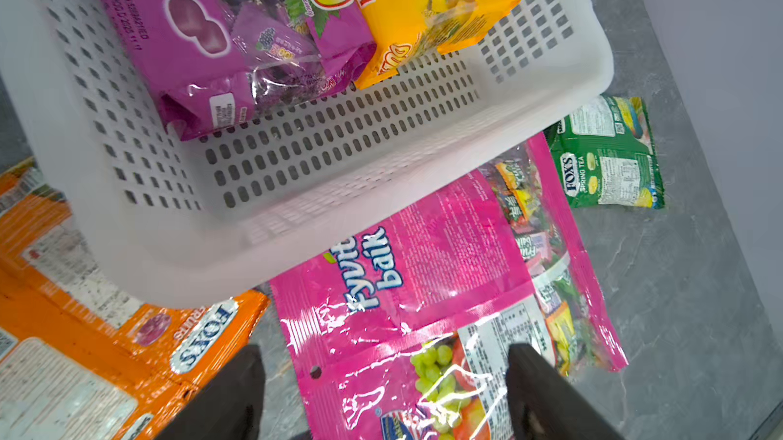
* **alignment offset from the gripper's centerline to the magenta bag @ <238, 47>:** 8.4cm left and 6.3cm up
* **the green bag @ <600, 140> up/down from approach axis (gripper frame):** 4.2cm down
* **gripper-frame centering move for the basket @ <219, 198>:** 11.2cm left and 2.9cm down
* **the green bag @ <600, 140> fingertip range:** 36.2cm
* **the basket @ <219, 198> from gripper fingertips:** 17.8cm
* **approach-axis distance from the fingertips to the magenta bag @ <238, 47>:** 14.3cm
